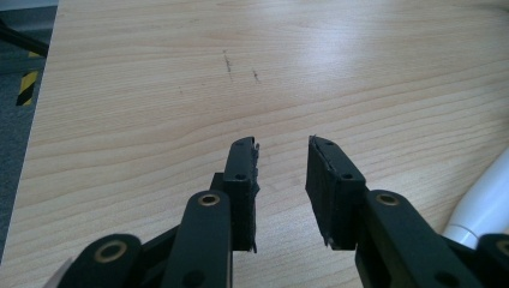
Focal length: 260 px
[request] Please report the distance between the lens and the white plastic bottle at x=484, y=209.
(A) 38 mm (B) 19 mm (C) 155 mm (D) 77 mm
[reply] C
